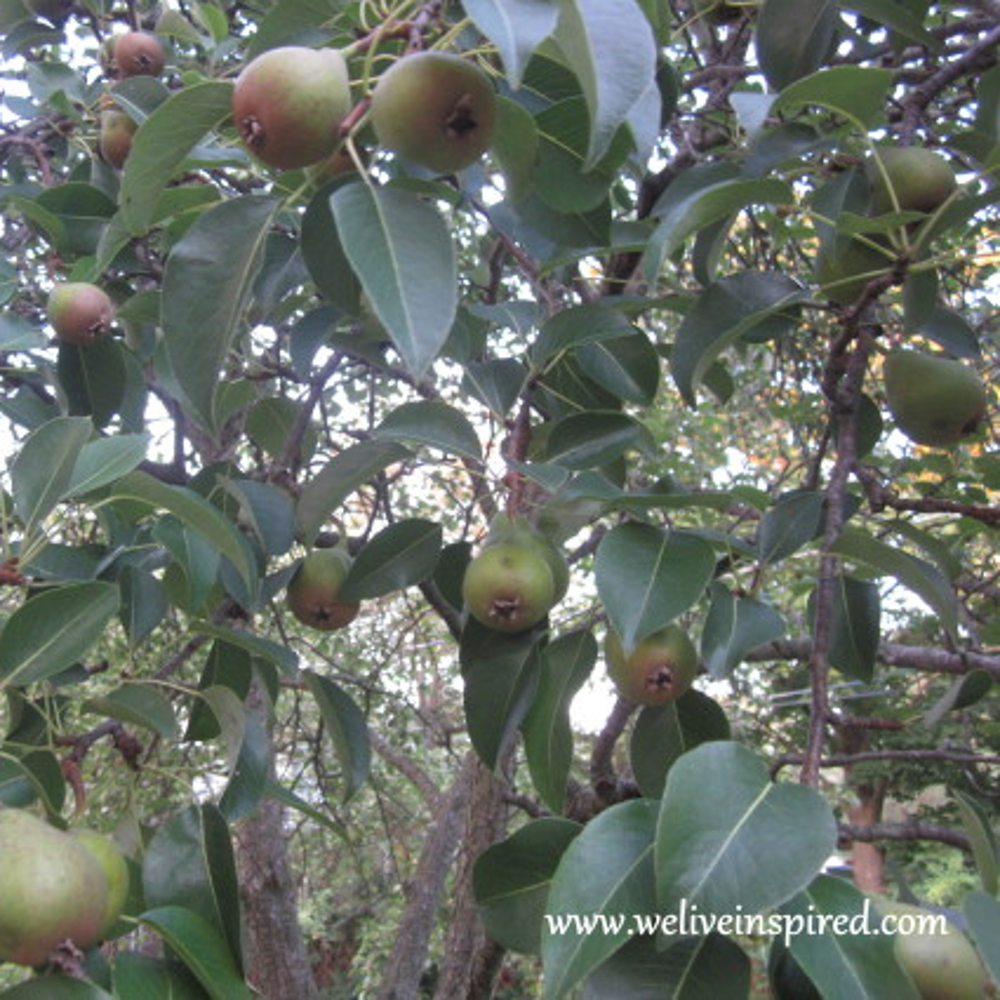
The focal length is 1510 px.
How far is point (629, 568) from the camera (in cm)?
81.5
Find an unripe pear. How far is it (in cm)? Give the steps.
Pixel: (36, 890)
Edges: (17, 810), (50, 956)
Apparent size = √((50 - 17)² + (956 - 810)²) = 150 px
Real size ≈ 6.2 cm
Depth = focal length × real size / apparent size = 1510 × 6.2 / 150 = 62.4 cm
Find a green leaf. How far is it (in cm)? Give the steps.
Pixel: (212, 292)
Edges: (189, 410), (236, 198)
Apparent size = √((236 - 189)² + (410 - 198)²) = 217 px
Real size ≈ 10.8 cm
Depth = focal length × real size / apparent size = 1510 × 10.8 / 217 = 75.2 cm
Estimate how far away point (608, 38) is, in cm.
61.1
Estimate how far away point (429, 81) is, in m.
0.645
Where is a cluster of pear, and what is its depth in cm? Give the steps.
Pixel: (398, 109)
Edges: (234, 102), (495, 114)
Apparent size = √((495 - 234)² + (114 - 102)²) = 261 px
Real size ≈ 11.5 cm
Depth = focal length × real size / apparent size = 1510 × 11.5 / 261 = 66.5 cm
